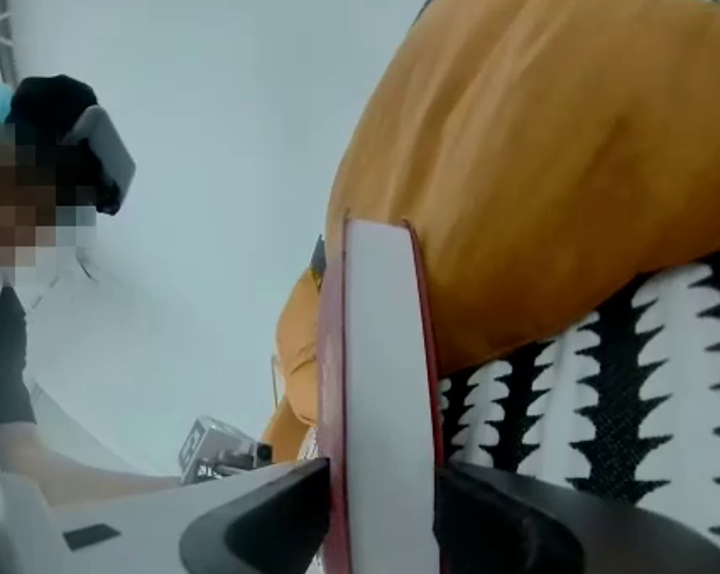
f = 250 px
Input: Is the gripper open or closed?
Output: It is partly open, with its fingers closed around the object it is holding.
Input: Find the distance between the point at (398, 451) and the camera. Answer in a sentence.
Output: The camera is separated from the point at (398, 451) by 8.4 centimetres.
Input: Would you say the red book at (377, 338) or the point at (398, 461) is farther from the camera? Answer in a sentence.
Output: Of the red book at (377, 338) and the point at (398, 461), the one with the larger depth is the red book at (377, 338).
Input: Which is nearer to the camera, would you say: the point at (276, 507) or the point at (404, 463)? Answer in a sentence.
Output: Out of the point at (276, 507) and the point at (404, 463), closest to the camera is the point at (276, 507).
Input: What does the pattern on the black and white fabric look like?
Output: It has white bands with jagged, scalloped edges on a black background.
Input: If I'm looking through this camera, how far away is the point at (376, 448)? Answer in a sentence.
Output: The point at (376, 448) appears at a camera distance of 8.4 centimetres.
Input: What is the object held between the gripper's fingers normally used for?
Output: It is a book, which is normally used for reading.
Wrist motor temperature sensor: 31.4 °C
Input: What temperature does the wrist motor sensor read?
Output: 31.4 °C
